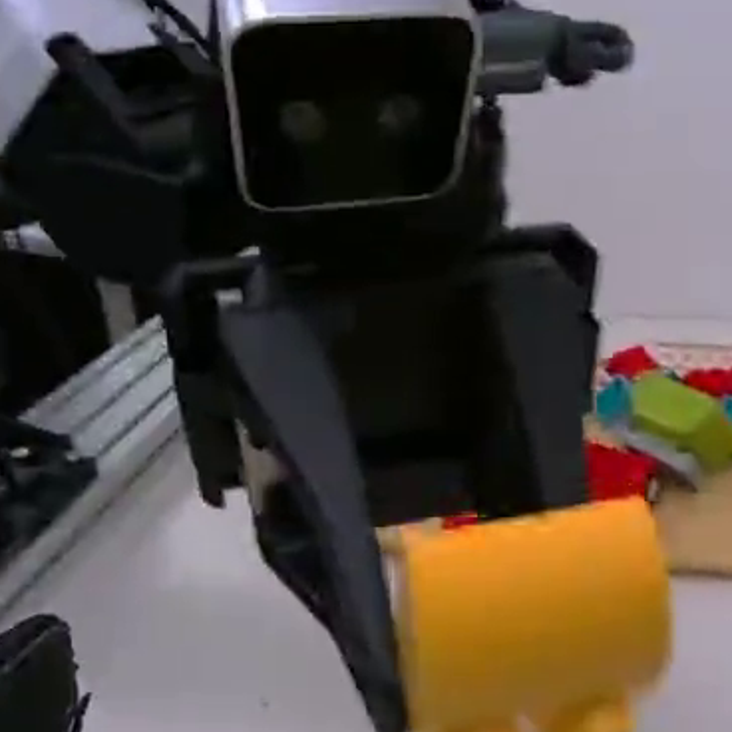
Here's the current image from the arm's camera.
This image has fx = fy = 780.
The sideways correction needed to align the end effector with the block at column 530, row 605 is 1.5 cm to the right.
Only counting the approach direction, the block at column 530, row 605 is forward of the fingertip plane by 2.0 cm.
